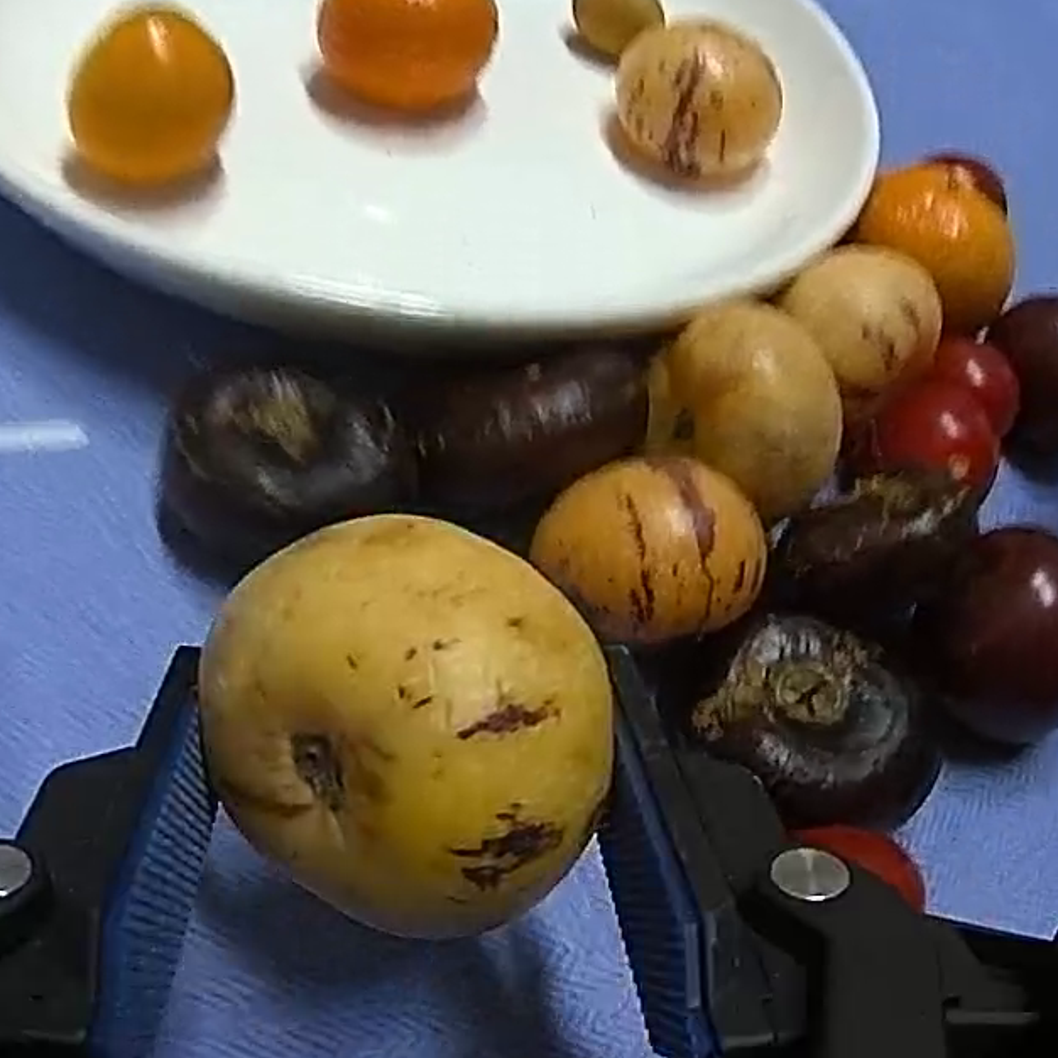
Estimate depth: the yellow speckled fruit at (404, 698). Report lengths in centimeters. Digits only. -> 9
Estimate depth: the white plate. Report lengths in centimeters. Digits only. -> 24
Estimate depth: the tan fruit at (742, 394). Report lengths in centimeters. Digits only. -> 17
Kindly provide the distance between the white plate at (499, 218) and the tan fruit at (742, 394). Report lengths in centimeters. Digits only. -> 9
